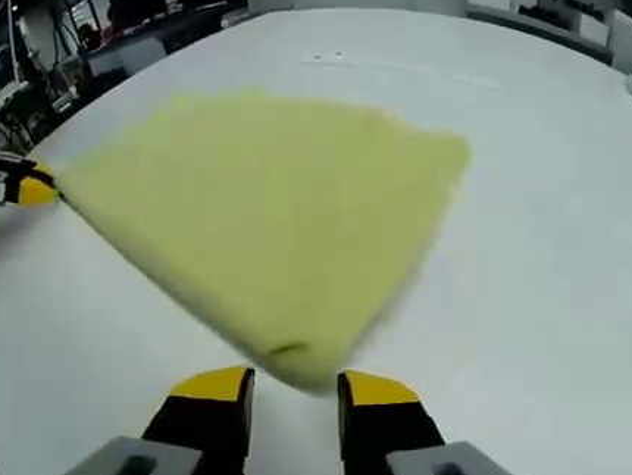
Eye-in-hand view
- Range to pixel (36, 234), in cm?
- Pixel (36, 234) sits about 21.6 centimeters away.
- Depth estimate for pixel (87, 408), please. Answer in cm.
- Around 11.3 centimeters.
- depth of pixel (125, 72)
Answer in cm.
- About 187.3 centimeters from the camera.
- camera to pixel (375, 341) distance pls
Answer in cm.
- Pixel (375, 341) sits about 13.4 centimeters away.
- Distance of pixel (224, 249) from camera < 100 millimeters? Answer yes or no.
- No
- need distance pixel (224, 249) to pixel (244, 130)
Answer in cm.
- The distance is about 14.5 centimeters.
